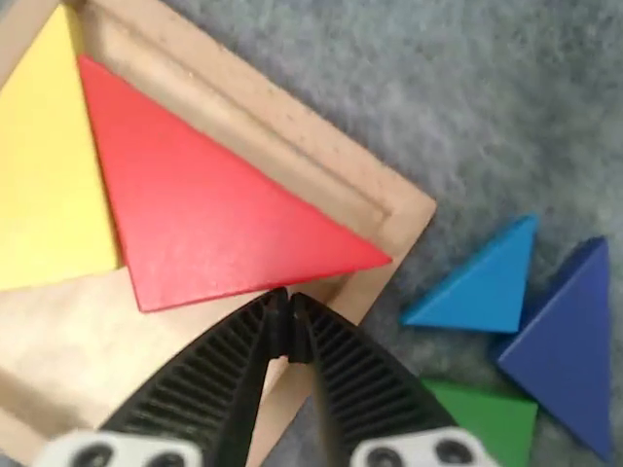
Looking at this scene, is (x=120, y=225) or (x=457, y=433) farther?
(x=120, y=225)

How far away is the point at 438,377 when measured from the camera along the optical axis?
13.4 centimetres

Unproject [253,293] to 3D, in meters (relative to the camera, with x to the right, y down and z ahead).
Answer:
(-0.015, 0.019, 0.125)

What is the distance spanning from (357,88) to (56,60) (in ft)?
0.265

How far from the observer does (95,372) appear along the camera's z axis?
12.5 cm

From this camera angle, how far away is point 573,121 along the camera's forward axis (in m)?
0.130

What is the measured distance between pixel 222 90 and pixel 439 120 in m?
0.062

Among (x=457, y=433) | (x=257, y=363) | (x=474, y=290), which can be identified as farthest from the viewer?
(x=474, y=290)

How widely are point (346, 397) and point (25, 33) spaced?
0.120 m

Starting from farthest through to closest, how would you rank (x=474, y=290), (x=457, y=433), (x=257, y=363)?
1. (x=474, y=290)
2. (x=257, y=363)
3. (x=457, y=433)

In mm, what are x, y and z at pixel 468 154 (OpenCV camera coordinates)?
(47, -21, 129)

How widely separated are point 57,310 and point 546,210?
0.469 ft

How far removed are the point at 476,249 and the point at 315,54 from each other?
2.88 inches

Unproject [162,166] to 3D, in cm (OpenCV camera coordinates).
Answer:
(-3.8, -1.6, 11.7)

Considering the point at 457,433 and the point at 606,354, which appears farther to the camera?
the point at 606,354

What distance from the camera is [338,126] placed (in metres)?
0.127

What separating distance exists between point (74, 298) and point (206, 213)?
4.5cm

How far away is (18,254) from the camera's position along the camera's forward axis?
118 mm

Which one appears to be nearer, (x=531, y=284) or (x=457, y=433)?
(x=457, y=433)

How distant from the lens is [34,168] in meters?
0.117

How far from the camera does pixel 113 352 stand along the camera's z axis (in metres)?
0.125

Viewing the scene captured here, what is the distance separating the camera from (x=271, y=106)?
11.8cm

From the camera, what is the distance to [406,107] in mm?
127
